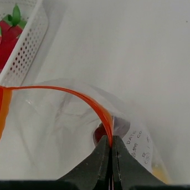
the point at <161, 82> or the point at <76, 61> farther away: point at <76, 61>
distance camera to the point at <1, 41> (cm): 44.3
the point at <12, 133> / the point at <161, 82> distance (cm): 32.4
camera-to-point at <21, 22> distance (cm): 52.6
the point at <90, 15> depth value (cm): 54.1
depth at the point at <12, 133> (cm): 46.3
